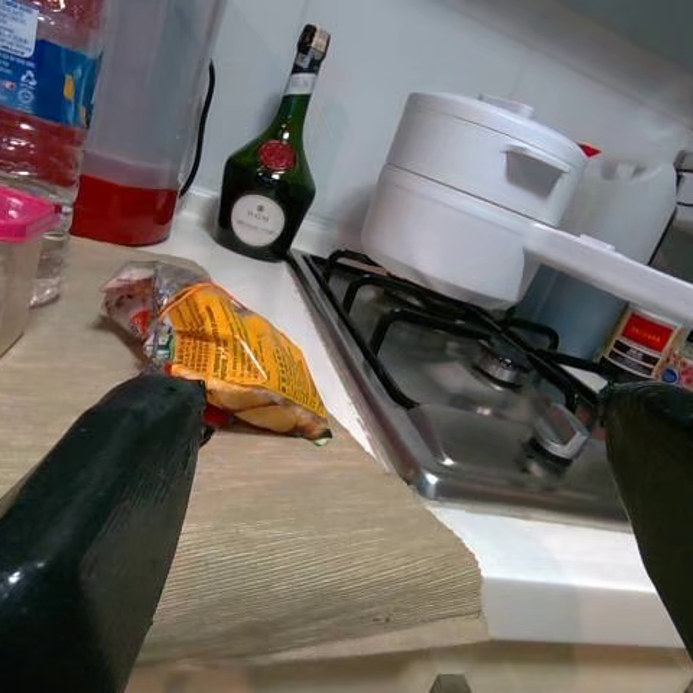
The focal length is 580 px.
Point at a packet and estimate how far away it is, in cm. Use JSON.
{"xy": [198, 335], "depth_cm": 26.3}
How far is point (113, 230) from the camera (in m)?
0.499
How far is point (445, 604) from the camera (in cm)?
22.7
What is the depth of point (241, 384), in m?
0.257
